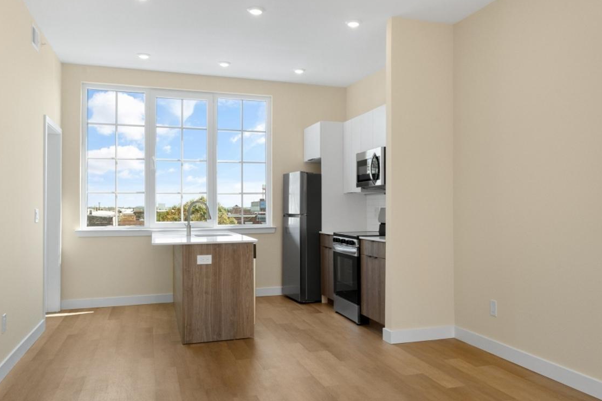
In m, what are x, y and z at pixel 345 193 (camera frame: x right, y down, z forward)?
(0.57, -0.08, 6.73)

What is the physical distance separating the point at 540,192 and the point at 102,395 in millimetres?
3152

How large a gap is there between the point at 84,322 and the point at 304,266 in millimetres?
2430

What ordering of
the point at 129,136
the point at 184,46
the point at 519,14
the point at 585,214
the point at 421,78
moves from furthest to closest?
the point at 129,136 > the point at 184,46 > the point at 421,78 > the point at 519,14 > the point at 585,214

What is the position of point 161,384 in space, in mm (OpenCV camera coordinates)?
(-911, 1229, 3711)

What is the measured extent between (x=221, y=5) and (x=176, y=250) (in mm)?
2211

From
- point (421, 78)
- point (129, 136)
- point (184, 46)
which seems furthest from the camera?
point (129, 136)

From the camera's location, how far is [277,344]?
4655mm

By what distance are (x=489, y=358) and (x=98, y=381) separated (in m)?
2.80

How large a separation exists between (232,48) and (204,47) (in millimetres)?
279

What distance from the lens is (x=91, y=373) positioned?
13.2ft

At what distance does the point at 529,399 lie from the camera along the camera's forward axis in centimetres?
309

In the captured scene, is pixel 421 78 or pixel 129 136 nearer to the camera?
pixel 421 78

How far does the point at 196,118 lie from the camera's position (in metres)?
7.22

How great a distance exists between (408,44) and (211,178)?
10.9 feet

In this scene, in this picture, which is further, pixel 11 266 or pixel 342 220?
pixel 342 220

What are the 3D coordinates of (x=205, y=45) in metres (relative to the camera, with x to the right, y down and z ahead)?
(-0.91, -1.53, 5.78)

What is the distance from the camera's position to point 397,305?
15.0 feet

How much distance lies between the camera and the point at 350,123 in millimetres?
6601

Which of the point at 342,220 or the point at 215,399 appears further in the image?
the point at 342,220

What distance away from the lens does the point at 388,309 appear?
15.2 ft

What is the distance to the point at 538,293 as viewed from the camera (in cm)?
362

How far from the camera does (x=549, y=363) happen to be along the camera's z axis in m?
3.48
